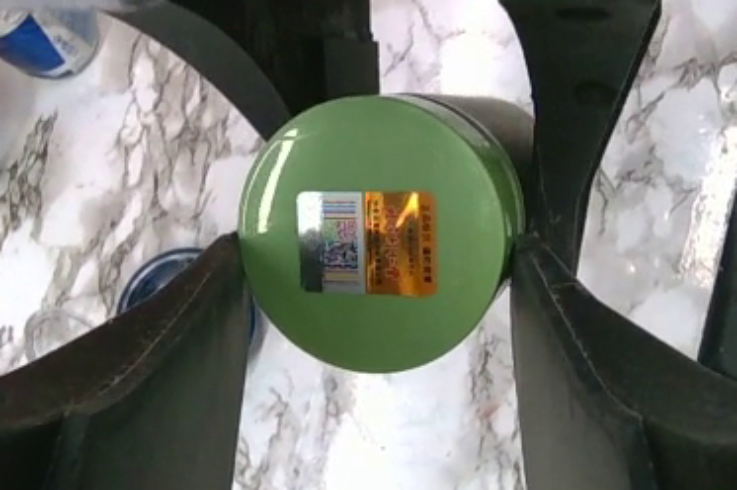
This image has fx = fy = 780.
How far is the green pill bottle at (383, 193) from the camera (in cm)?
13.8
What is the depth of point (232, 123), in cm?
43.4
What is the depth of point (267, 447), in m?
0.390
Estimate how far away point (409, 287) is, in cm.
13.4
